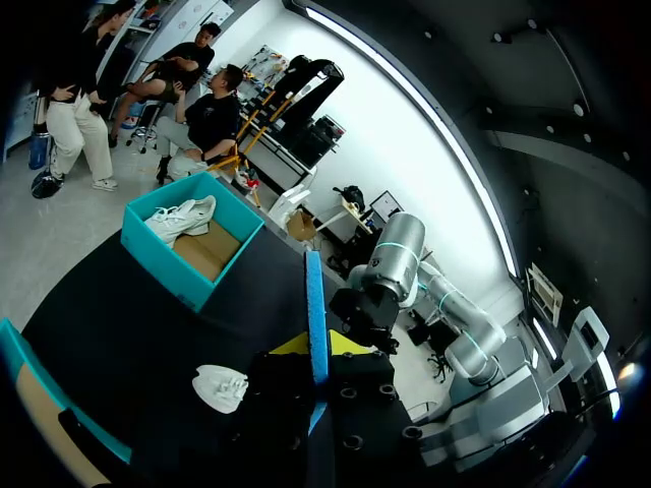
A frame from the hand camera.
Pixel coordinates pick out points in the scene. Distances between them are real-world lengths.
Going straight from point (260,184) to point (415,122) covers 248 cm.
Going straight from point (253,117) to point (162,159) covers 124 cm.
Going straight from point (365,170) to point (427,250) covers 173 cm.
Between point (427,250) and point (162,159), the one that comes first in depth is point (162,159).
